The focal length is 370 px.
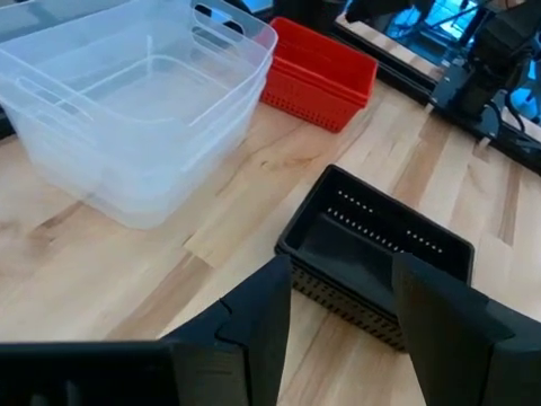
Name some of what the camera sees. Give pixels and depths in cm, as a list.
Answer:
- black basket [378, 254]: 36.2 cm

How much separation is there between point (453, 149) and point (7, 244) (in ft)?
1.835

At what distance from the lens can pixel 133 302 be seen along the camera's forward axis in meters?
0.286

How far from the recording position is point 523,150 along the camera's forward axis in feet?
1.856

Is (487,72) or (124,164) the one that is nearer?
(124,164)

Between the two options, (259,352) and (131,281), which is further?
(131,281)

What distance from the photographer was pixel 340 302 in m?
0.290

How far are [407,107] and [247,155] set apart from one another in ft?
1.059

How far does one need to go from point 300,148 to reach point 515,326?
405 millimetres

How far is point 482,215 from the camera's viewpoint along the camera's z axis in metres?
0.461

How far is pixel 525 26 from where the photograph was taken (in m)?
0.475

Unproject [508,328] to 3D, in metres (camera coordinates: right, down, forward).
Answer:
(0.041, 0.022, 0.058)

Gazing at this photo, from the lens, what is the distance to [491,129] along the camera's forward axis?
0.575 meters

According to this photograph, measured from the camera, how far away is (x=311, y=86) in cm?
44.5

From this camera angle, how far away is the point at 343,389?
0.278 meters

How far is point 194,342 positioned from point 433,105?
63.1 centimetres

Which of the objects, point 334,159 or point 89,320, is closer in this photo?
point 89,320

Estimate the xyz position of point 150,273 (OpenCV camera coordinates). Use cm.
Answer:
(-9.6, 5.7, 30.4)
